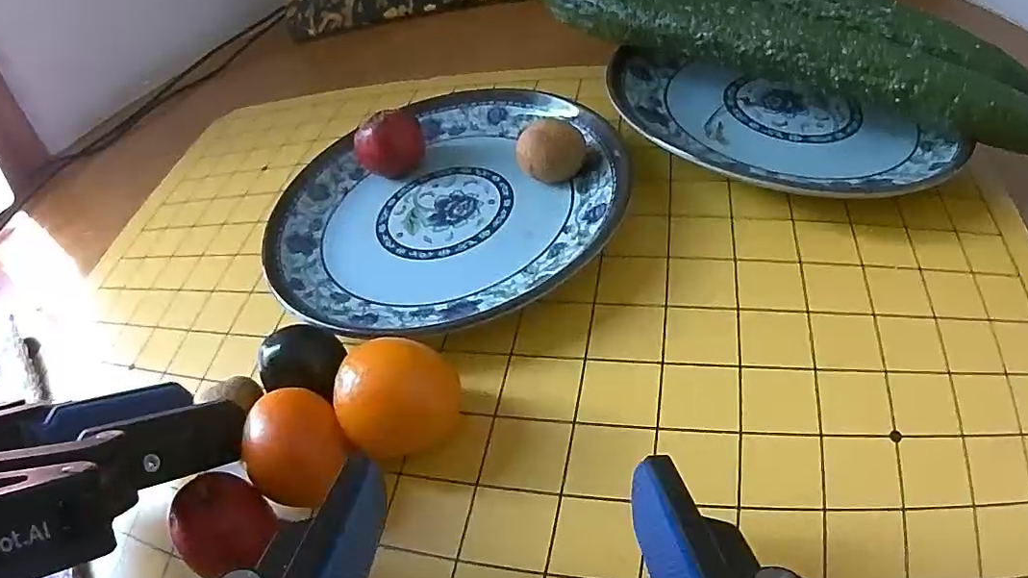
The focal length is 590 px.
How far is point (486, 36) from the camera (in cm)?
36.5
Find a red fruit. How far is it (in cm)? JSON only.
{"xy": [224, 523], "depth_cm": 13.4}
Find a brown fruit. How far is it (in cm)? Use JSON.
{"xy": [550, 146], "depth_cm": 21.5}
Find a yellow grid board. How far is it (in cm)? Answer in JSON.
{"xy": [759, 337], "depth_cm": 17.1}
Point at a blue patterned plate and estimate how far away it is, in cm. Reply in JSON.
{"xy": [449, 246], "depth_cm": 21.7}
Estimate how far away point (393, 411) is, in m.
0.149
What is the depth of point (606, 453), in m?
0.157
